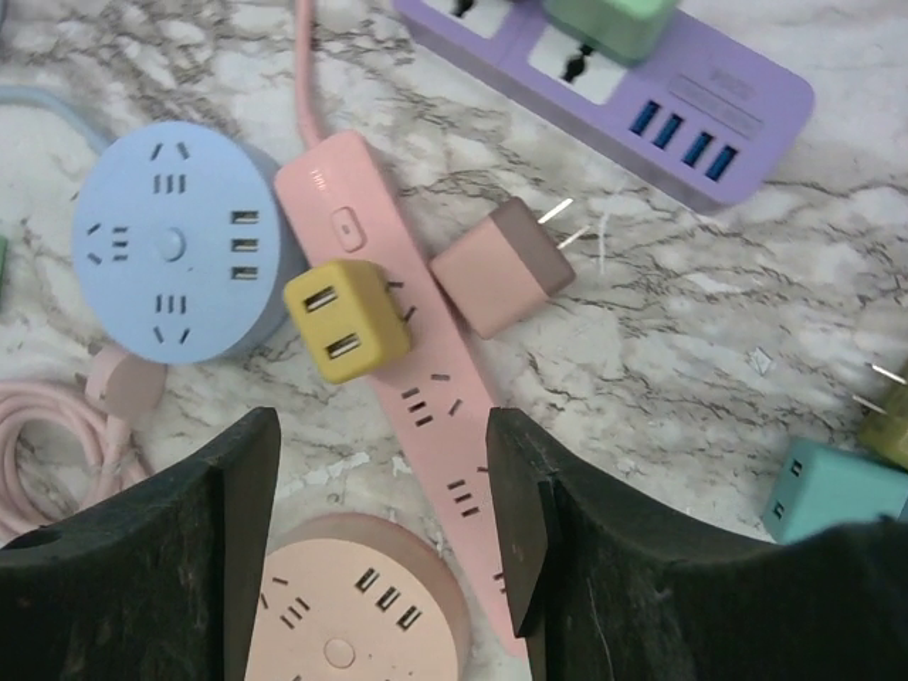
Looking at this image, is the pink power strip to the left of the gripper?
1. Yes
2. No
=> 1
Is the yellow plug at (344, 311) to the left of the parallel jaws?
1. Yes
2. No
=> 1
With respect to the pink power strip, does the yellow plug appear down or up in the frame?
1. up
2. down
=> 2
